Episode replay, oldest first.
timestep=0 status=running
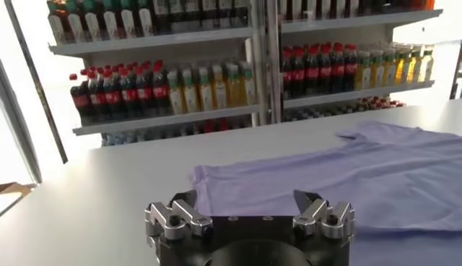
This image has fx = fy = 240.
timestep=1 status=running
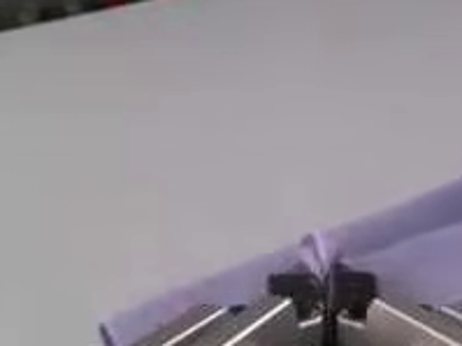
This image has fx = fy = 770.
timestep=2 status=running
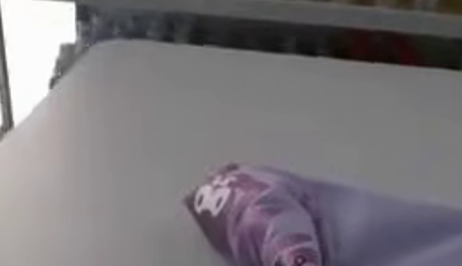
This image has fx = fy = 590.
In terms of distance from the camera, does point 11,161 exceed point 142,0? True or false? false
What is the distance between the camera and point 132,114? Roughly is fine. About 17 inches from the camera.
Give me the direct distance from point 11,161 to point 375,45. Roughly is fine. Estimated: 40 inches.
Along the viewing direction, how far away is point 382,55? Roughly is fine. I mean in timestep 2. Looks like 48 inches.
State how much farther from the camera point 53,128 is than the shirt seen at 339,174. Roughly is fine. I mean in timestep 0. I'd say 24 inches.
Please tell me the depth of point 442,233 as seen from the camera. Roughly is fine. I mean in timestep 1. Approximately 11 inches.
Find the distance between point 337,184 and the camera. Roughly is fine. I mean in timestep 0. The camera is 15 inches from point 337,184.
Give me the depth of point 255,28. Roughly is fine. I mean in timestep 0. Roughly 43 inches from the viewpoint.
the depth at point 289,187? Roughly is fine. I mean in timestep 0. It's roughly 15 inches from the lens.
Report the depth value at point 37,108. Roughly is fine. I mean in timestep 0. Looks like 67 inches.
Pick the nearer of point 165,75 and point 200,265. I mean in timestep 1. Point 200,265.
